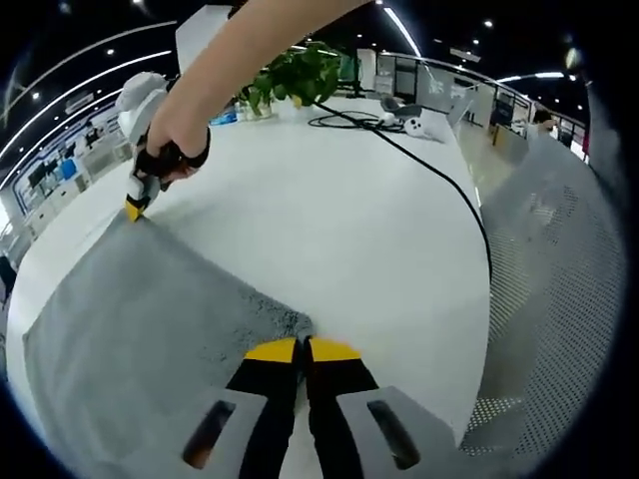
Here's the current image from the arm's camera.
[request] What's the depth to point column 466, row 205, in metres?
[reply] ~0.246 m
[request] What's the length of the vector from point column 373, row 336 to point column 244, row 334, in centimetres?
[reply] ~8.7 cm
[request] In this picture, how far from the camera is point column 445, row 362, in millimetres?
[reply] ~108 mm
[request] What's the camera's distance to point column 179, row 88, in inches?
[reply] ~4.3 in
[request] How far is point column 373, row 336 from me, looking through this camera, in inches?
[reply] ~5.2 in
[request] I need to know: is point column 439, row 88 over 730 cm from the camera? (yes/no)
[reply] No
